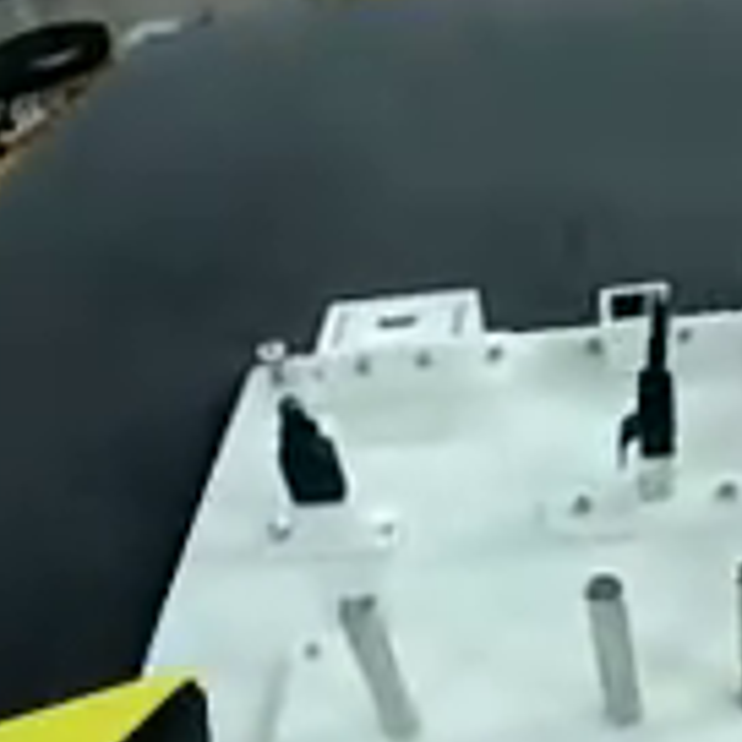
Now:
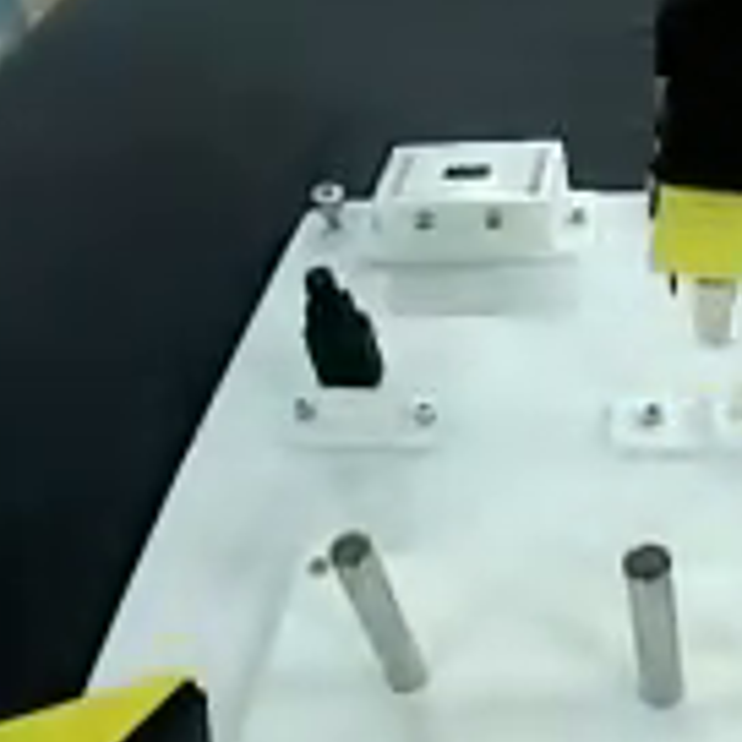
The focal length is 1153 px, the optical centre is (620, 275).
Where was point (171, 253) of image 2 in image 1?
[130, 413]
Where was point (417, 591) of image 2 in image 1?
[403, 650]
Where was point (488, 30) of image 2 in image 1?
[391, 205]
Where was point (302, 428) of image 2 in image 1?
[279, 545]
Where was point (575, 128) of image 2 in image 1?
[486, 278]
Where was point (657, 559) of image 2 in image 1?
[610, 586]
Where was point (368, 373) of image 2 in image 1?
[334, 490]
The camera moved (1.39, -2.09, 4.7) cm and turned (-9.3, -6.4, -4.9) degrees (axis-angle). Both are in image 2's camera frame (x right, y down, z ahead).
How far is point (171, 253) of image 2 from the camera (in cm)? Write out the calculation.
Same point in image 1: (130, 413)
Lens distortion: too large to triangulate
Depth ≈ 35.6 cm
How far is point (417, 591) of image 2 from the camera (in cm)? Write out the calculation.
Same point in image 1: (403, 650)
Lens distortion: too large to triangulate
Depth ≈ 23.2 cm
